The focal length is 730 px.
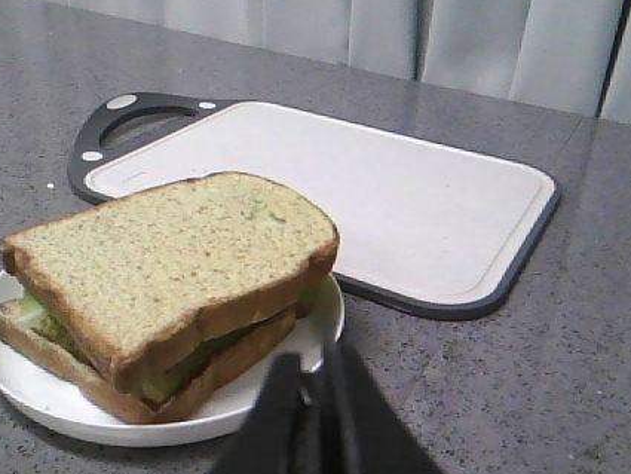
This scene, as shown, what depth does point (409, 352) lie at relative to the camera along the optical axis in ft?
1.270

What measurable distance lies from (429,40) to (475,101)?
0.285ft

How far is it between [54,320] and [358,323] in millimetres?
159

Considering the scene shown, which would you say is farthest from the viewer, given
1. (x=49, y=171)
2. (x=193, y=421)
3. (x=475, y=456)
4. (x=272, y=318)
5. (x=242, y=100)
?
(x=242, y=100)

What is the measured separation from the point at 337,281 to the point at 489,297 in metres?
0.087

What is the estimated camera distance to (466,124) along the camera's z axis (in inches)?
27.51

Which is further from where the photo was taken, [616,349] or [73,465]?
[616,349]

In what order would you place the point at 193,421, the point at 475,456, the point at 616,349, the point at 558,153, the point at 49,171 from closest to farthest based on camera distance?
the point at 193,421, the point at 475,456, the point at 616,349, the point at 49,171, the point at 558,153

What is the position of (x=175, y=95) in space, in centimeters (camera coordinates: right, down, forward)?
(-13.0, -13.1, 67.4)

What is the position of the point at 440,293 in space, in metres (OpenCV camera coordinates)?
(0.072, 0.032, 0.425)

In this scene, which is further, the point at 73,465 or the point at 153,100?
the point at 153,100

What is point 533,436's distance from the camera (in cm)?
34.1

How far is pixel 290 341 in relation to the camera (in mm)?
379

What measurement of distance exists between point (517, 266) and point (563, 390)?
0.104m

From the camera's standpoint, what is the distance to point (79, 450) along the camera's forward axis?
1.031ft

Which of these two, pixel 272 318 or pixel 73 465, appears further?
pixel 272 318

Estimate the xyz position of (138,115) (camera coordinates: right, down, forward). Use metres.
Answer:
(-0.154, -0.106, 0.634)

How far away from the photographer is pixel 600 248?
1.638 feet

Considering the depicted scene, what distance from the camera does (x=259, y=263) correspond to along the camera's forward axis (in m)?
0.336

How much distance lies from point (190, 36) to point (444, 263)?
578 mm

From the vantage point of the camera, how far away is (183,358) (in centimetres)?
31.9

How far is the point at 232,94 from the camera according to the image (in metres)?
0.728

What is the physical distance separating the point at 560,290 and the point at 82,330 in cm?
28.7
